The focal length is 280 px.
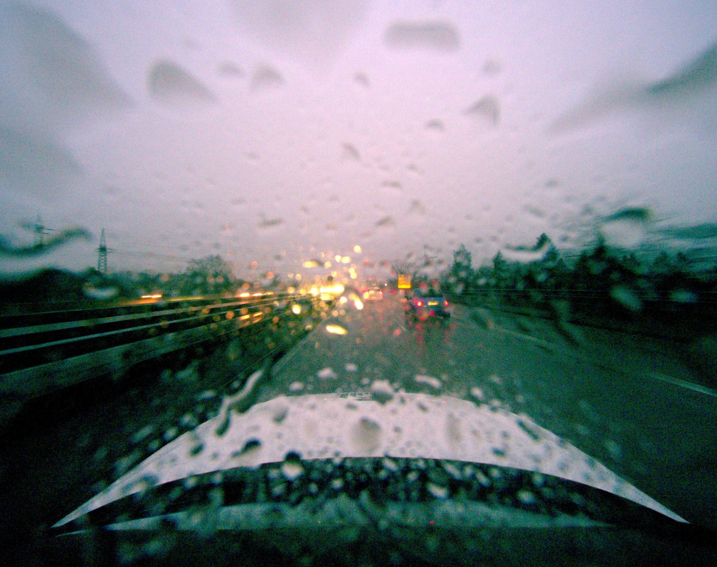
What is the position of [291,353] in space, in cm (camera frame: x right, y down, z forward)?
(-152, 156, 637)

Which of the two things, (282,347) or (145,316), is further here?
(282,347)

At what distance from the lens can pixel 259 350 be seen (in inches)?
255

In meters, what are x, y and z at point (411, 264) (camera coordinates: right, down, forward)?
(13.23, -4.62, 70.66)

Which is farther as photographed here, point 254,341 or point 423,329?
point 423,329

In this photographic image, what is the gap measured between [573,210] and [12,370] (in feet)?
79.3

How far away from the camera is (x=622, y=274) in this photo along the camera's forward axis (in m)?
16.3

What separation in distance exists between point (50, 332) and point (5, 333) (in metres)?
0.81

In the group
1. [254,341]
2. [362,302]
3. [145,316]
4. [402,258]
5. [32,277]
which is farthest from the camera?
[402,258]

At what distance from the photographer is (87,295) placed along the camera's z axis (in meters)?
34.8

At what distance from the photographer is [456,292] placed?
11.7 m

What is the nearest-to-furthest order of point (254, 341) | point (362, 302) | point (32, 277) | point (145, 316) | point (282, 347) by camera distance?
point (145, 316) < point (282, 347) < point (254, 341) < point (362, 302) < point (32, 277)

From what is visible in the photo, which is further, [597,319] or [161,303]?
[597,319]

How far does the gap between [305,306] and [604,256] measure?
19156mm

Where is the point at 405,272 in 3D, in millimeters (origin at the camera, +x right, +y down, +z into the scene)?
(11673, -2549, 70705)

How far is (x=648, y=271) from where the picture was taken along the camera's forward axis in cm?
2094

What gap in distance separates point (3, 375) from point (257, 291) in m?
30.0

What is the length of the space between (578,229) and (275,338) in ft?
69.7

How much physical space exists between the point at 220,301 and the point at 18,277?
1391 inches

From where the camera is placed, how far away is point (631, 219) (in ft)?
59.4

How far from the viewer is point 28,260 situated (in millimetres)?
29099

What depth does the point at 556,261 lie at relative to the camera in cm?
2099

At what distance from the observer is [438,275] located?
38.5 ft
